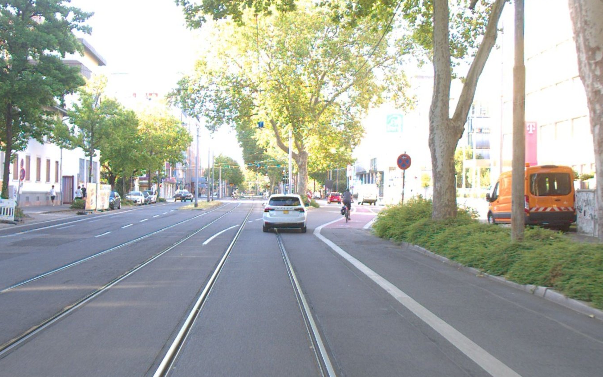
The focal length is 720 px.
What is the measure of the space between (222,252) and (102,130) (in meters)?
40.5

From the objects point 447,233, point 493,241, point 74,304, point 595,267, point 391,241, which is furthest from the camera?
point 391,241

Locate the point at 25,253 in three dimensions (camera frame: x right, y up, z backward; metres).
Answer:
(-6.71, -1.51, -17.25)

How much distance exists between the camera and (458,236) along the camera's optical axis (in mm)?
18023

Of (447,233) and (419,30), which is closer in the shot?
(447,233)

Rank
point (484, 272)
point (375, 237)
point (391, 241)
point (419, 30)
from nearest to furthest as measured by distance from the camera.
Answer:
point (484, 272)
point (391, 241)
point (375, 237)
point (419, 30)

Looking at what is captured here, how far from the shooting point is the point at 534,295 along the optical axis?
11.0 meters

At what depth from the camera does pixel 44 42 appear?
3326 cm

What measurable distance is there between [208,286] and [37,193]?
4842cm

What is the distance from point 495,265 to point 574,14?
4733 millimetres

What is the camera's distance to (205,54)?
69.5 meters

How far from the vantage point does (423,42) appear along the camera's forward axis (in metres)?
30.7

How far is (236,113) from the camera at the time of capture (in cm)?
7210

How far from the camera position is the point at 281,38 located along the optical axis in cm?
5899

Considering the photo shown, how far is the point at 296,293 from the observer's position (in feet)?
35.5

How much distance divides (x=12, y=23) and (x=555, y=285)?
31205mm

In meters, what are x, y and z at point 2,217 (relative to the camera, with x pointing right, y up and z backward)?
(-13.84, -1.27, -32.76)

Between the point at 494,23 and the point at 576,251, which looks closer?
the point at 576,251

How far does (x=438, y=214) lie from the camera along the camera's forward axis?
831 inches

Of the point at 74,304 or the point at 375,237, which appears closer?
the point at 74,304

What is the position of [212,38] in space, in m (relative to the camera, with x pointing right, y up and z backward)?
(-8.77, 14.02, -70.24)

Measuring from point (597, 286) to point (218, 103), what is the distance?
59380mm

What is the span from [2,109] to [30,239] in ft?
46.5
